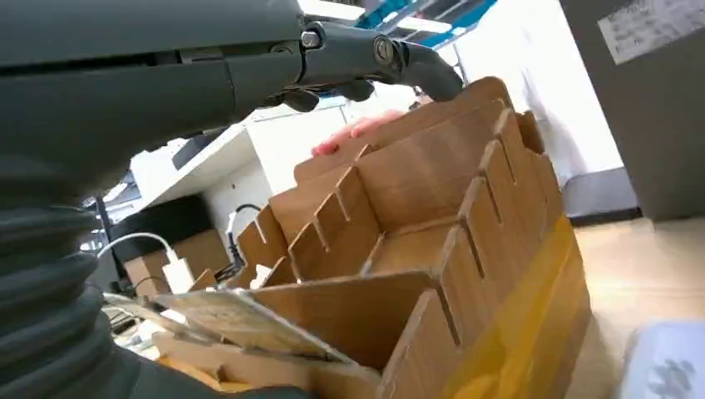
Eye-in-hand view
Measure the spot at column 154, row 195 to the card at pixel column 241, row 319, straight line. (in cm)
88.1
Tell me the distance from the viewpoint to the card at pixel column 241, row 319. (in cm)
9.9
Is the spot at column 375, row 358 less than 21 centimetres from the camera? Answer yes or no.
yes
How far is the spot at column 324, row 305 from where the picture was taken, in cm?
13.4
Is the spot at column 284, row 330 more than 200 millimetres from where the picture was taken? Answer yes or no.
no
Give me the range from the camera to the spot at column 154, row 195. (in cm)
85.0
